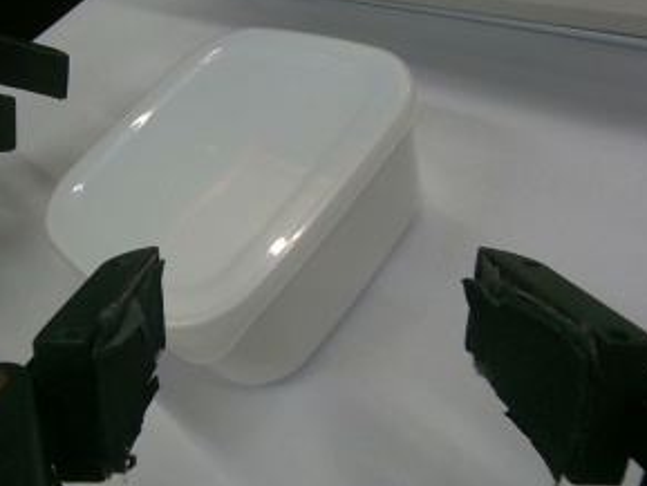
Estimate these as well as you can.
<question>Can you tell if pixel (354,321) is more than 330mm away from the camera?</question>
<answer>No</answer>
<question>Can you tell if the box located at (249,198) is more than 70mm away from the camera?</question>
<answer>Yes</answer>
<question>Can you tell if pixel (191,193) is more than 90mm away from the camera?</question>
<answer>Yes</answer>
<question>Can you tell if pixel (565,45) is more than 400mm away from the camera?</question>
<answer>No</answer>
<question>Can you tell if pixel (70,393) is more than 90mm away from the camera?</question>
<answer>No</answer>
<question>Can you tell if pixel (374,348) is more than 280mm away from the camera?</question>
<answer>No</answer>
